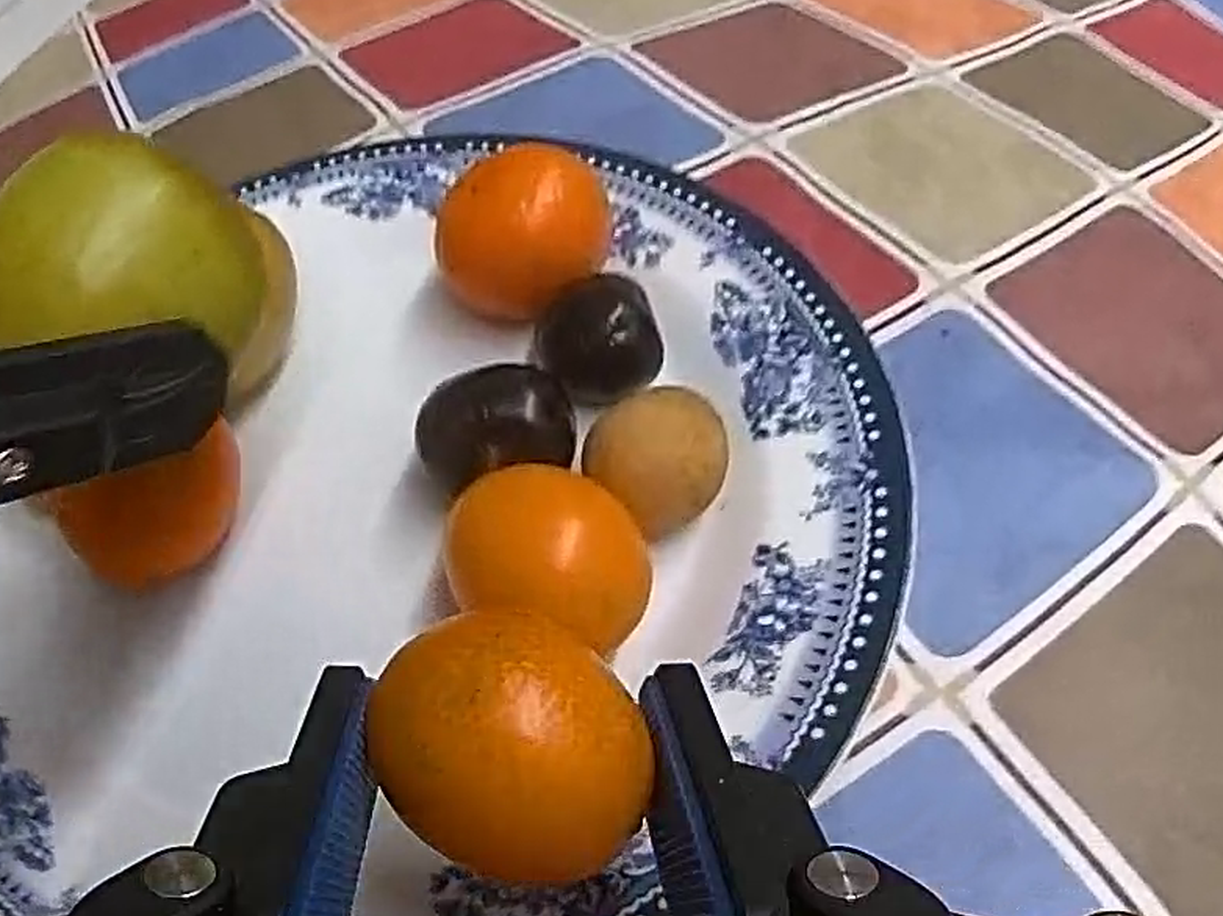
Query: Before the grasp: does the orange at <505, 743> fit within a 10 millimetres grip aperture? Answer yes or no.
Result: no
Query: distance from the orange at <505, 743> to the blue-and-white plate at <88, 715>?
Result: 106 millimetres
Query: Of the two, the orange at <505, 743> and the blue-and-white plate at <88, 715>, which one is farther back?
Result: the blue-and-white plate
